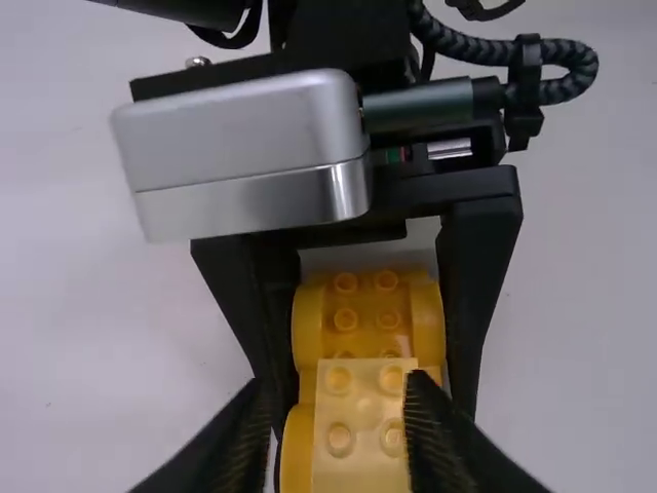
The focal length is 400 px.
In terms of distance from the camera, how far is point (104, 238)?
0.218 m

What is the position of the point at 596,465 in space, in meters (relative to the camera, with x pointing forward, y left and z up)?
(0.139, -0.091, -0.076)

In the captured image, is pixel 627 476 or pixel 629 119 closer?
pixel 627 476

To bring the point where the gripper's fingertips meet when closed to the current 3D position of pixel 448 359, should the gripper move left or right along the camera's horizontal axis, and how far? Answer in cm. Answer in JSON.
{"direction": "right", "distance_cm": 3.7}

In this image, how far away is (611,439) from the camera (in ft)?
0.470

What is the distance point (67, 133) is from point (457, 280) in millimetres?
286

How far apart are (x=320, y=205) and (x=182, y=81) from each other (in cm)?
3.5

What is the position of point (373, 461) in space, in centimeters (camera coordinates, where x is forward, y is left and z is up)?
(11.1, -1.0, -5.9)

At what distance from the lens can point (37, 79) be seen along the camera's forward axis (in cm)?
31.7

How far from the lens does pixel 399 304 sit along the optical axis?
14.5 cm

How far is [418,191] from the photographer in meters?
0.113

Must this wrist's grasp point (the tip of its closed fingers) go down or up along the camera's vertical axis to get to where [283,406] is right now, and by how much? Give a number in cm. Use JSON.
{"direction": "down", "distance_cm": 2.0}

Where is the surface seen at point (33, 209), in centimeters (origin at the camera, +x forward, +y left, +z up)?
(23.7, 18.2, 2.5)

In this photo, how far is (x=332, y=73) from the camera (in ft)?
0.201

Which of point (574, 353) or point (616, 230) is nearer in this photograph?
point (574, 353)

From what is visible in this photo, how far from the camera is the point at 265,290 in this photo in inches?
5.15

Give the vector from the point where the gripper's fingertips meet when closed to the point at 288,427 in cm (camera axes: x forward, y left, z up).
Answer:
(2.8, 1.5, -2.0)

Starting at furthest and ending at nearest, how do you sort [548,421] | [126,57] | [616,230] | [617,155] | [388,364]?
[126,57]
[617,155]
[616,230]
[548,421]
[388,364]

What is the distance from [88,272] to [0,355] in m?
0.051

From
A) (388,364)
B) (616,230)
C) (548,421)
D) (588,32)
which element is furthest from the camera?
(588,32)

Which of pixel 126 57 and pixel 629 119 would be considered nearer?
pixel 629 119

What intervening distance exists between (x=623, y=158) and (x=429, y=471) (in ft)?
0.709

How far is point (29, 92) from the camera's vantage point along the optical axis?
0.307 metres

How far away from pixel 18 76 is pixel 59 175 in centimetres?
14.4

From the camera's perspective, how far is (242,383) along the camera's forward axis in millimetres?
167

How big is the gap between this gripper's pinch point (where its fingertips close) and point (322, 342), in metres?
0.047

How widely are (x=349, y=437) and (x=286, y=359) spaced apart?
0.039m
